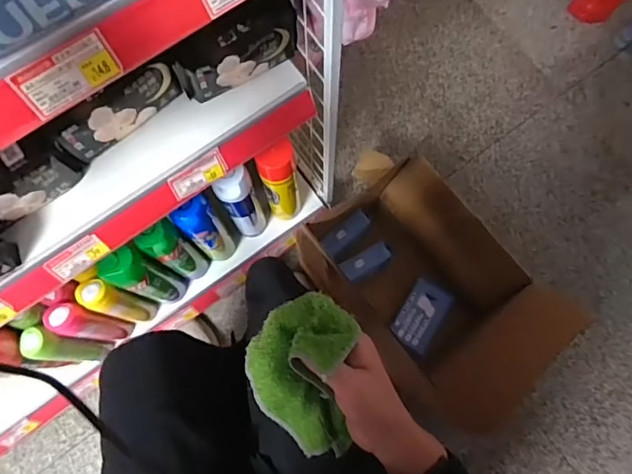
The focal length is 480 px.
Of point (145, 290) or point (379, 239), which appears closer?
point (145, 290)

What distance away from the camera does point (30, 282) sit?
581 mm

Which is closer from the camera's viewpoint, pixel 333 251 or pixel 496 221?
pixel 333 251

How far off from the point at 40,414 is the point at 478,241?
2.982 feet

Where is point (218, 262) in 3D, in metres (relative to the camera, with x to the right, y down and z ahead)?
(-0.198, 0.051, 0.975)

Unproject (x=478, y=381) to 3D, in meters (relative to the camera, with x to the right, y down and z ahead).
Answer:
(0.344, 0.307, 1.018)

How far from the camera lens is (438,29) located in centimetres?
122.4

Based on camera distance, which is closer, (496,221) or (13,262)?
(13,262)

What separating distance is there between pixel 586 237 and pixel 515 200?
0.569ft

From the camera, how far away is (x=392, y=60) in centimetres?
122.1

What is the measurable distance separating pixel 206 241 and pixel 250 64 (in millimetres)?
336

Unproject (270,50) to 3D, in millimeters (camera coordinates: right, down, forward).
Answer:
(-56, -231, 597)

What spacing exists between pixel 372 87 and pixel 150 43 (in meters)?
0.896

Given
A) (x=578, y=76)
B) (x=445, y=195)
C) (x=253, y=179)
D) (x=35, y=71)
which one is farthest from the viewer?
(x=578, y=76)

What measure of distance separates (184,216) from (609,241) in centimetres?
93.6

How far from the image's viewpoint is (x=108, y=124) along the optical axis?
1.873 feet

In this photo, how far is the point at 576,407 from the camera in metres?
1.006

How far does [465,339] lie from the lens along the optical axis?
1.023 m

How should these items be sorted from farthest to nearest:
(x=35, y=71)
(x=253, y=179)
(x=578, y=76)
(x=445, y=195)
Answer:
(x=578, y=76), (x=445, y=195), (x=253, y=179), (x=35, y=71)

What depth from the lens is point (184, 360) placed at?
60.2 cm

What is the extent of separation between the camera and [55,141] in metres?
0.534

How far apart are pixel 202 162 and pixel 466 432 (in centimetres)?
79.4

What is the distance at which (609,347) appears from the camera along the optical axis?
3.406ft
